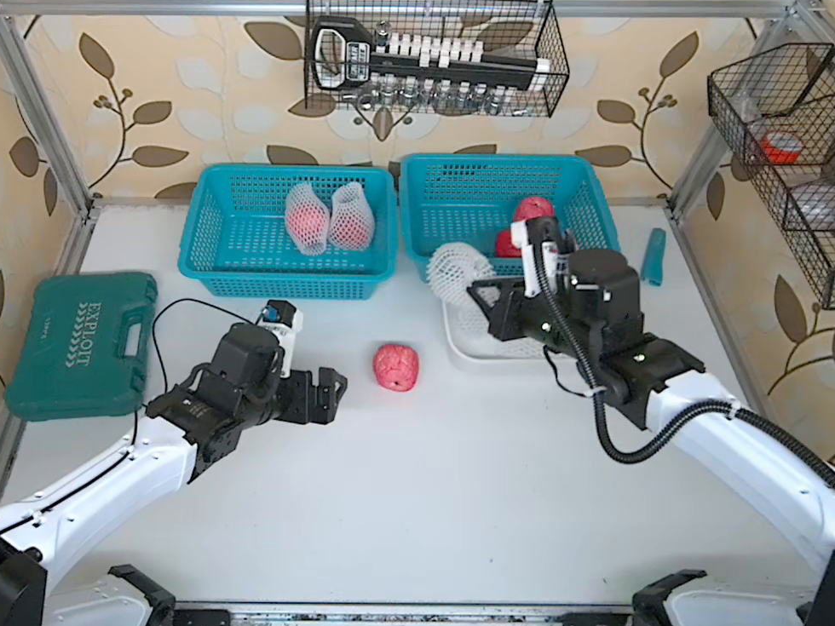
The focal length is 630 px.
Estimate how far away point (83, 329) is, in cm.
98.9
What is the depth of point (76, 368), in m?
0.95
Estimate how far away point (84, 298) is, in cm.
103.1
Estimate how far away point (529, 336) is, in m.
0.73
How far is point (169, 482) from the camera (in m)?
0.57
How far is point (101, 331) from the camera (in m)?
0.99
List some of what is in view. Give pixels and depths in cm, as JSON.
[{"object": "green plastic tool case", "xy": [85, 349], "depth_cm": 96.5}]
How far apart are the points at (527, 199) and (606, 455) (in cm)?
64.0
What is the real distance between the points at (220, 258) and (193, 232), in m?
0.09
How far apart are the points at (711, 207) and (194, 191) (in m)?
0.97
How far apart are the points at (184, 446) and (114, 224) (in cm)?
75.5
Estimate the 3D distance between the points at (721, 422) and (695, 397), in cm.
3.2
